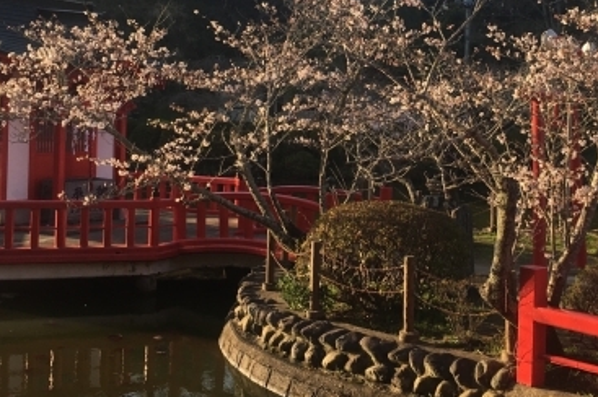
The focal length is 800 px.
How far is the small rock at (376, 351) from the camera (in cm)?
770.7
